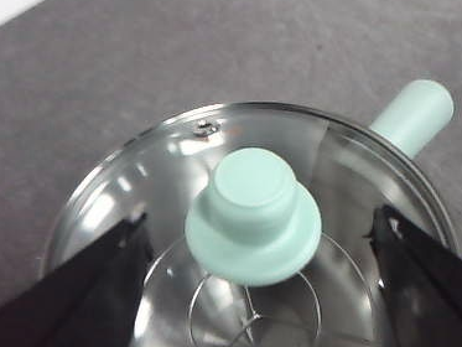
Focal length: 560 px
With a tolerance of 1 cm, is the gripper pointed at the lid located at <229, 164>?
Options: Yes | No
No

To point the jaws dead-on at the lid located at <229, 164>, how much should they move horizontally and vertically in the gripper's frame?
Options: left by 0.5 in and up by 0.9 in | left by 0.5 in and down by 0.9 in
left by 0.5 in and down by 0.9 in

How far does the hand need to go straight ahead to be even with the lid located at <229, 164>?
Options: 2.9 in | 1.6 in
2.9 in

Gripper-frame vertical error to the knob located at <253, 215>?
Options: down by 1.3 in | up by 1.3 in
down by 1.3 in

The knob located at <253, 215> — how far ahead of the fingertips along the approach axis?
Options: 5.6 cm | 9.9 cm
5.6 cm

